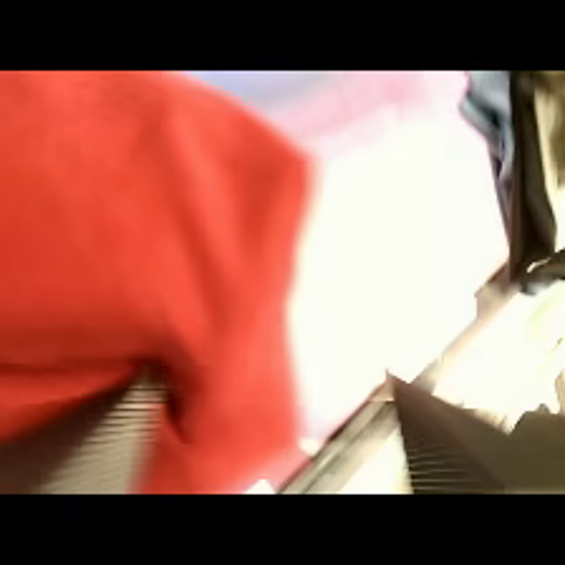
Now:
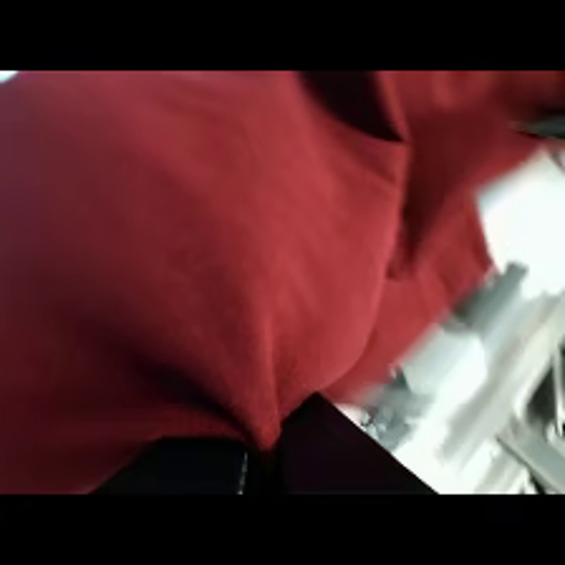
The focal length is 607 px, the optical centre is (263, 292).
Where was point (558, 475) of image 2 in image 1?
out of view
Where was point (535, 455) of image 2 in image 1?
out of view
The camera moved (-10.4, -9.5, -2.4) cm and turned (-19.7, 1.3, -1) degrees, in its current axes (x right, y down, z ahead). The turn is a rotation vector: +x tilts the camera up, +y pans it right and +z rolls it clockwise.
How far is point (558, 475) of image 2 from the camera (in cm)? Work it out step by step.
Same point in image 1: out of view, so can't triangulate
Depth by eye ≈ 56.3 cm
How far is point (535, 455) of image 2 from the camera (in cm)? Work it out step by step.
Same point in image 1: out of view, so can't triangulate
Depth by eye ≈ 57.6 cm
